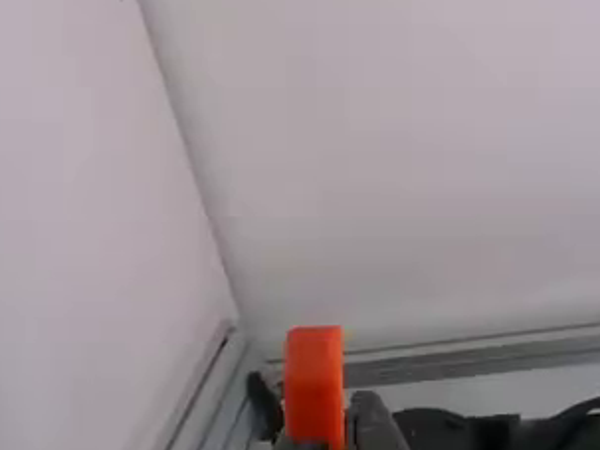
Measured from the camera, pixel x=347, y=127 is 36.2 inches away.
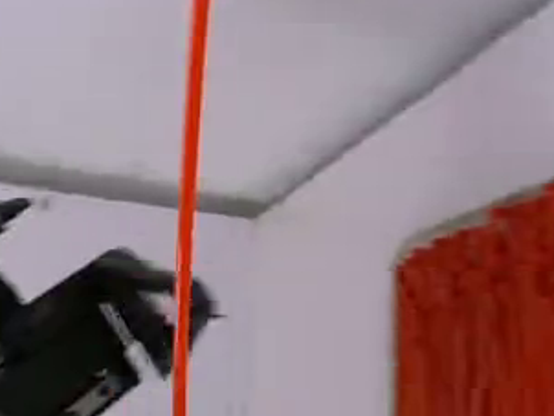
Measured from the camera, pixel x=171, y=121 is 31.5 inches away.
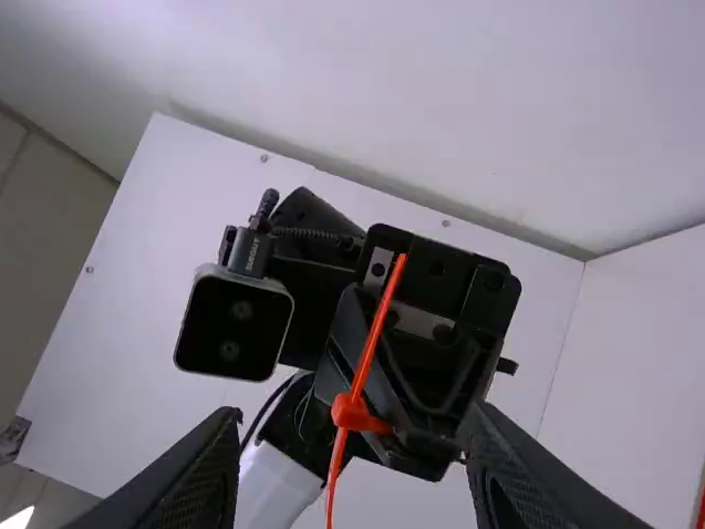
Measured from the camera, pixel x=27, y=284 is 72.9 inches away.
